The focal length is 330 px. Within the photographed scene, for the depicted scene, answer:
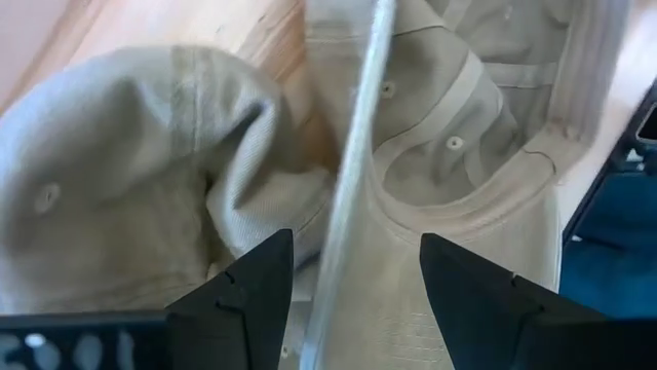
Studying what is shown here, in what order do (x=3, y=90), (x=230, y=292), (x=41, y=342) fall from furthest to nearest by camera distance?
(x=3, y=90), (x=230, y=292), (x=41, y=342)

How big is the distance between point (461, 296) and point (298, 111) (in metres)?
0.116

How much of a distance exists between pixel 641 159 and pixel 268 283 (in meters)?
0.394

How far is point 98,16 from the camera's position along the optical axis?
125 millimetres

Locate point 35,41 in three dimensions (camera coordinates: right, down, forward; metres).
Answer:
(-0.108, -0.053, 0.120)

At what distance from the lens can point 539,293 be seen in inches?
2.65

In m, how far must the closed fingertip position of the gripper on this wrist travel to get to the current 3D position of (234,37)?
0.107

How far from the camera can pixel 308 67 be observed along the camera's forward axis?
15.9 cm

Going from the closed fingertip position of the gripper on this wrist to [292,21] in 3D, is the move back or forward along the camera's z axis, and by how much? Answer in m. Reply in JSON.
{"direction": "forward", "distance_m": 0.043}

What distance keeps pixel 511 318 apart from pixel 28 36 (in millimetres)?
173

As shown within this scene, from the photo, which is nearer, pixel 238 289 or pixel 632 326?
pixel 632 326

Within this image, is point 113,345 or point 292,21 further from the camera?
point 292,21

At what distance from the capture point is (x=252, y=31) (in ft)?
0.483

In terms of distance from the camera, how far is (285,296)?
0.297ft

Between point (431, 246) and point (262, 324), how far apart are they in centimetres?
5.3

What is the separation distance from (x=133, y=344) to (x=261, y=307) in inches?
1.38

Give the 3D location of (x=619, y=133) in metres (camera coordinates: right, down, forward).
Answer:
(0.256, -0.049, 0.292)

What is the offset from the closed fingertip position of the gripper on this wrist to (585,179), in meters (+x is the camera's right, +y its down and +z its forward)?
(0.216, -0.027, 0.183)

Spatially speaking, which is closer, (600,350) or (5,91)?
(600,350)

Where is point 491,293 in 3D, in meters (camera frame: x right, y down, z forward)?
(0.034, 0.022, 0.069)

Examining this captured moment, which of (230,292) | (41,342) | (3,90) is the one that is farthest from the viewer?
(3,90)

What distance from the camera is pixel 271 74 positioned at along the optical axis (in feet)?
0.510

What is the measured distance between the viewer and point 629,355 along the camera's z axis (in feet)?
0.137

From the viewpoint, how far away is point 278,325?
3.34 inches

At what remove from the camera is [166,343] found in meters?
0.036

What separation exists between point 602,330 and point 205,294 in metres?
0.065

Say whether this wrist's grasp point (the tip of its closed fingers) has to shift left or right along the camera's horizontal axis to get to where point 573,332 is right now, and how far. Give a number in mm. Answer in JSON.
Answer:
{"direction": "right", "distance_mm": 27}
